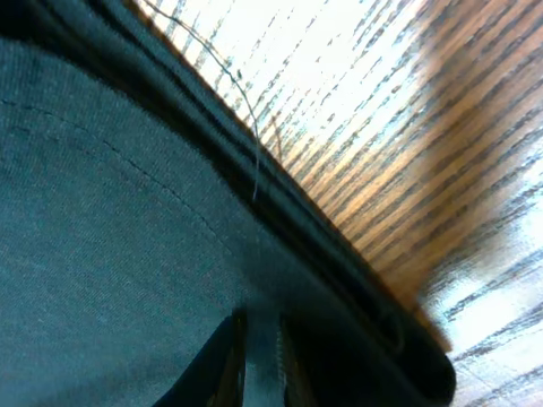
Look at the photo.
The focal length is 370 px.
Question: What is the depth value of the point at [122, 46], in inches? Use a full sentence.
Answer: From the viewpoint of this photo, the point at [122, 46] is 3 inches away.

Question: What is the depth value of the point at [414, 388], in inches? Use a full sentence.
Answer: From the viewpoint of this photo, the point at [414, 388] is 3 inches away.

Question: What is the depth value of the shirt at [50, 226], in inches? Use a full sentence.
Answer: From the viewpoint of this photo, the shirt at [50, 226] is 4 inches away.

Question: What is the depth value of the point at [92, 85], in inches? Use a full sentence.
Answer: From the viewpoint of this photo, the point at [92, 85] is 3 inches away.

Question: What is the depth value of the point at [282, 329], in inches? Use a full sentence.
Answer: From the viewpoint of this photo, the point at [282, 329] is 3 inches away.

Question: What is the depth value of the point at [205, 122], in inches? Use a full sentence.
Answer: From the viewpoint of this photo, the point at [205, 122] is 3 inches away.

